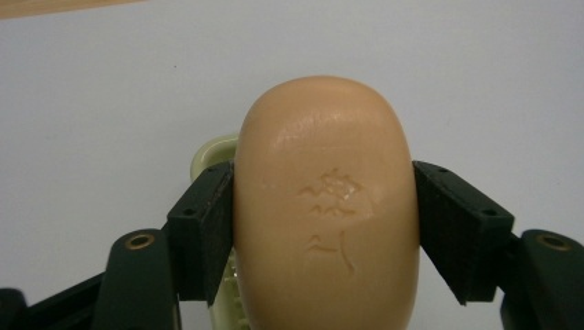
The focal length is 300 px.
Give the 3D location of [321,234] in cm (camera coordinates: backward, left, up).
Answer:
(-7.6, -0.7, -1.8)

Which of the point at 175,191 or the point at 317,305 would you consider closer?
the point at 317,305

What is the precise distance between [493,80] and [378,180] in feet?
0.734

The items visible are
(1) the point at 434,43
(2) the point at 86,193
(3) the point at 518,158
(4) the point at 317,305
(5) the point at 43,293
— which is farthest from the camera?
(1) the point at 434,43

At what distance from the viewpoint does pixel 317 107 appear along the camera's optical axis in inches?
3.28

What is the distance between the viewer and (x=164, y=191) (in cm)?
18.5

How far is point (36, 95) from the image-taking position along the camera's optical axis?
0.214 meters

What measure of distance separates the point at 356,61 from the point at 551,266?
0.699 feet

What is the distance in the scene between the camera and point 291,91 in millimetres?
89

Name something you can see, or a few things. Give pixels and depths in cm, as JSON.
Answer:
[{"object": "pale green soap dish", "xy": [210, 156], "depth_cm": 16.3}]

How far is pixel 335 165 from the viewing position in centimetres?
7.9

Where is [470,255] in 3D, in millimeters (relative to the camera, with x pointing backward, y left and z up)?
(-69, -42, -21)

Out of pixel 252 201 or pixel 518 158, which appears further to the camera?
pixel 518 158

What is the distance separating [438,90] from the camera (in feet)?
0.761

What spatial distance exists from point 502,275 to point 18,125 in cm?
27.6

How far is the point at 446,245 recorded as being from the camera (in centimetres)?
7.7

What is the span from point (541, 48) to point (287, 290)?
315 millimetres

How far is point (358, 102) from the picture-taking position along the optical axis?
0.086 m
